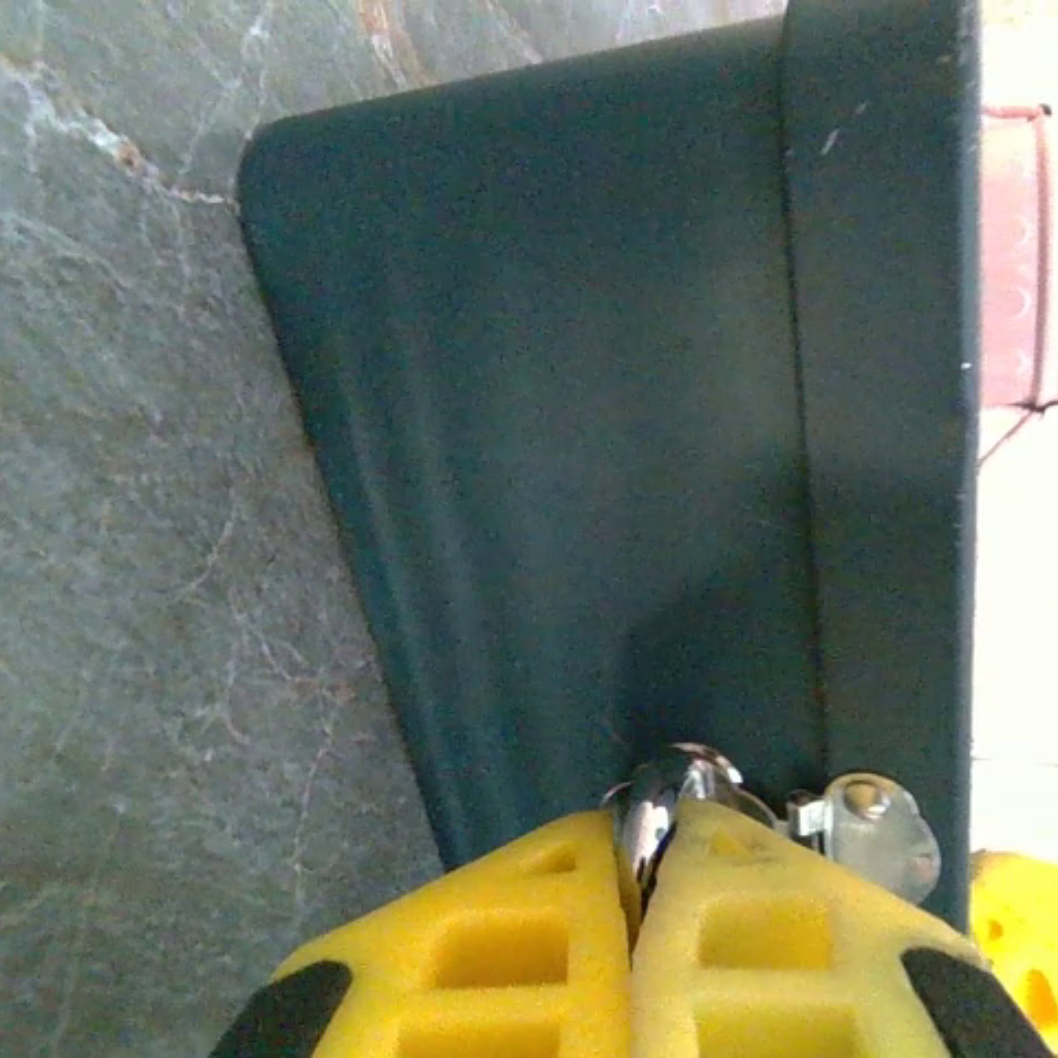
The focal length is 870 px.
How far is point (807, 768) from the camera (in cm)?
9.5
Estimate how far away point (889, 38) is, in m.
0.064
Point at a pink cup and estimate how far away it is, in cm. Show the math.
Pixel: (1052, 170)
Endpoints: (1053, 117), (1053, 402)
Apparent size = 402 - 117 = 285 px
Actual size ~ 8.2 cm
Depth = focal length * actual size / apparent size = 870 * 8.2 / 285 = 25.0 cm
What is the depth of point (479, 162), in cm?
8.0
